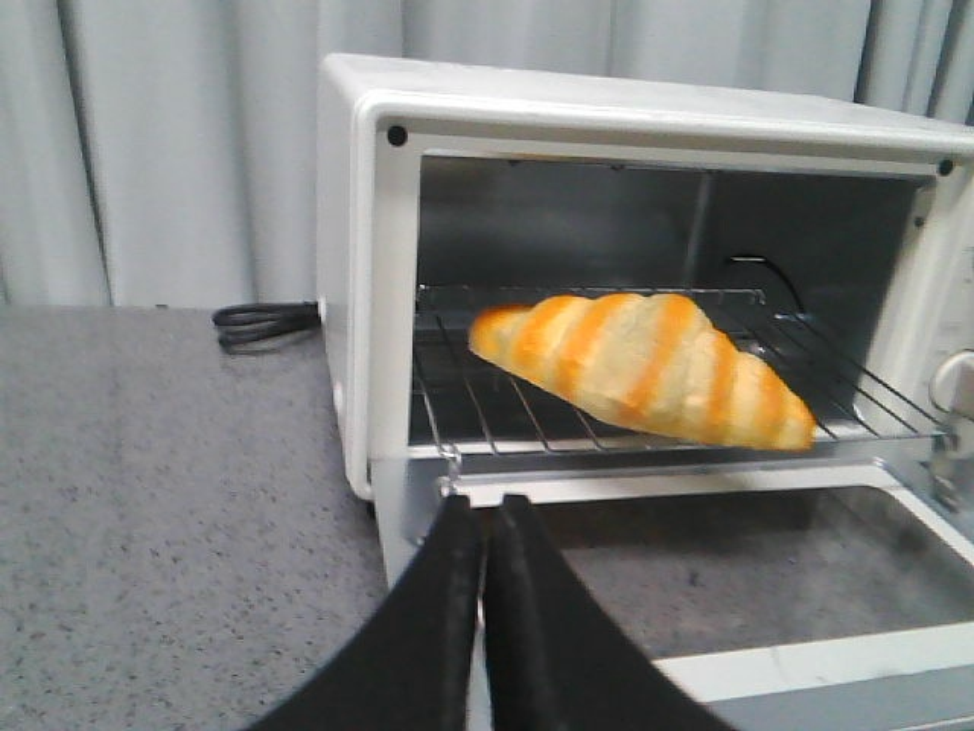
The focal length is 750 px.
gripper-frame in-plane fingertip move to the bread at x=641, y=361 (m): right: 0.066; down: 0.045
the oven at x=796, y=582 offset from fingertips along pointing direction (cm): 19.0
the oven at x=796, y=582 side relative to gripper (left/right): right
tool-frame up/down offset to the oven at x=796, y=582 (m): down: 0.159
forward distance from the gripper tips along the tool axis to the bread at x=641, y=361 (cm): 18.4
